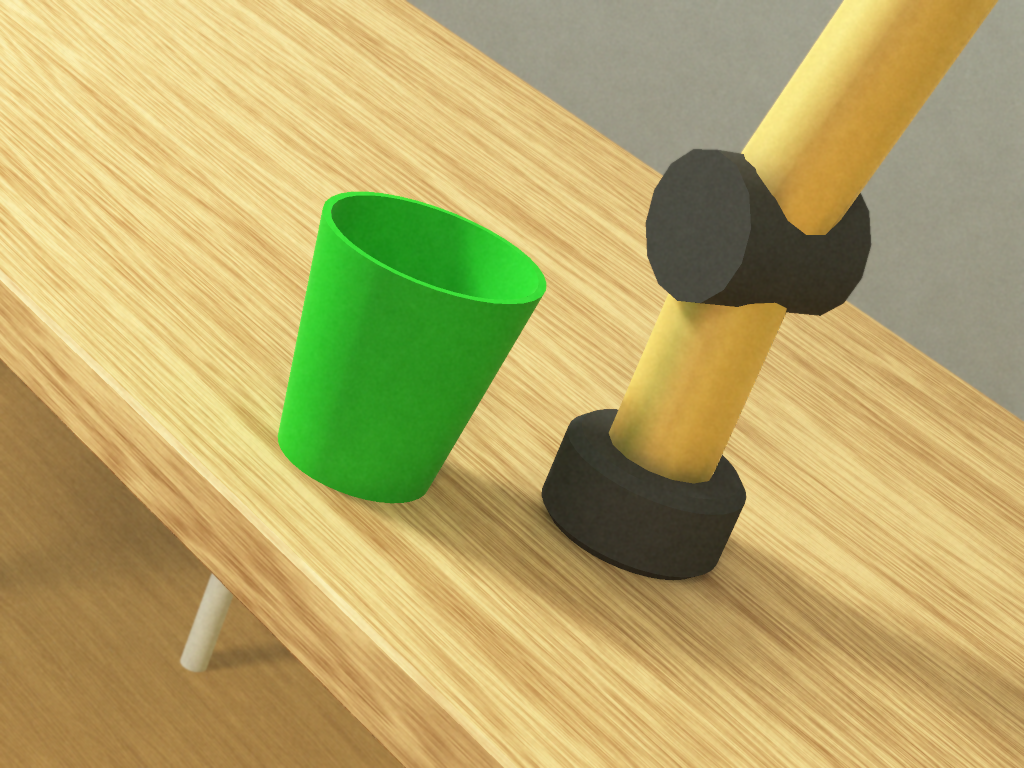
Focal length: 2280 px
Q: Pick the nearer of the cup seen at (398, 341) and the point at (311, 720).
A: the cup seen at (398, 341)
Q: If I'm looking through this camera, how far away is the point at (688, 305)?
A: approx. 80 cm
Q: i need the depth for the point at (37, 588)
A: approx. 235 cm
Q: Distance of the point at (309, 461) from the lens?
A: approx. 80 cm
